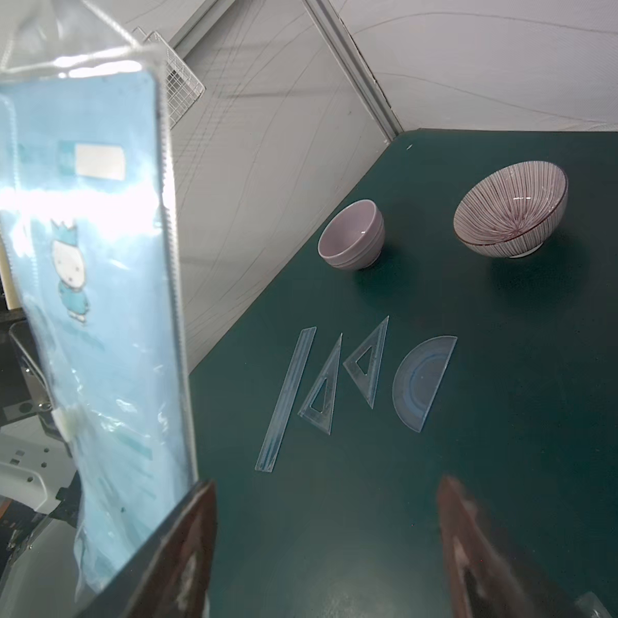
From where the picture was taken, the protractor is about 37.7 centimetres away.
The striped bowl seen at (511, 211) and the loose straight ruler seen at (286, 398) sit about 37.1 centimetres from each other.
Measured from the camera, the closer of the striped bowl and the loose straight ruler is the striped bowl.
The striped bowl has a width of 13.0 centimetres.
